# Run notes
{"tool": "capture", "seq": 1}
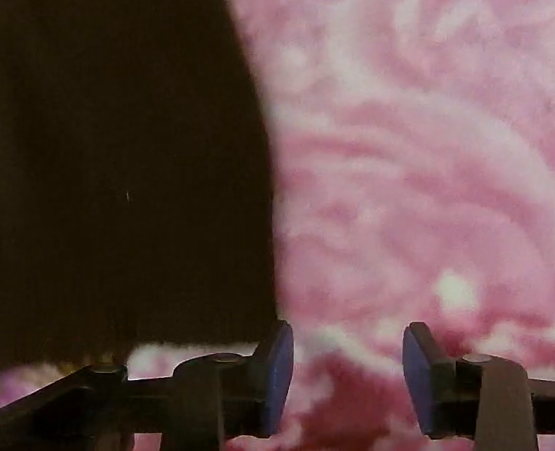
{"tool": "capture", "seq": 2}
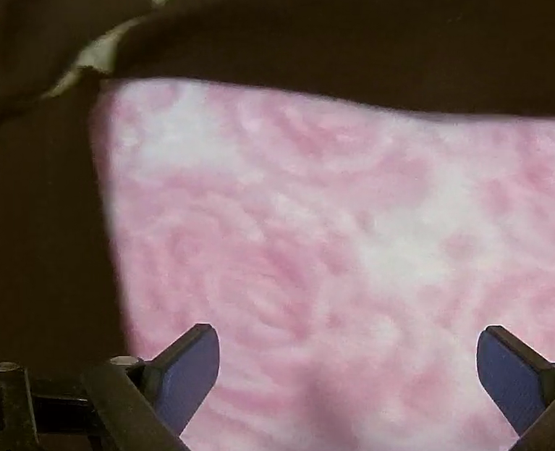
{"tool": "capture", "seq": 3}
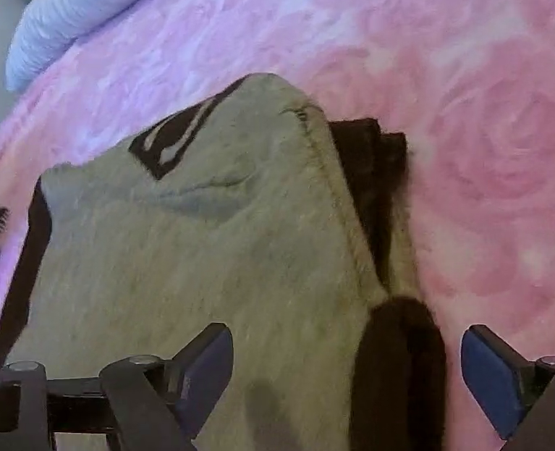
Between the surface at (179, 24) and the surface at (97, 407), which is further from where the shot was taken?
the surface at (179, 24)

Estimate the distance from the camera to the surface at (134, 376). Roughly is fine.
9 centimeters

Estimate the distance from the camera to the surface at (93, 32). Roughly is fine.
90 centimeters

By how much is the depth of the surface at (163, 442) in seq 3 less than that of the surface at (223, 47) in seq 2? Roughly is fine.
17 centimeters

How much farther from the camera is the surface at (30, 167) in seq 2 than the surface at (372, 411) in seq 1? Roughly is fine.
7 centimeters

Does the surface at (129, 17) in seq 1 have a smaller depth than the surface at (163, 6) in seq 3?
yep

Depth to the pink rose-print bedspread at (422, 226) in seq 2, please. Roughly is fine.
21 centimeters

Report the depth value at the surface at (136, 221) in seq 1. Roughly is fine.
21 centimeters

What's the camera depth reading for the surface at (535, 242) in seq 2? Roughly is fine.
20 centimeters

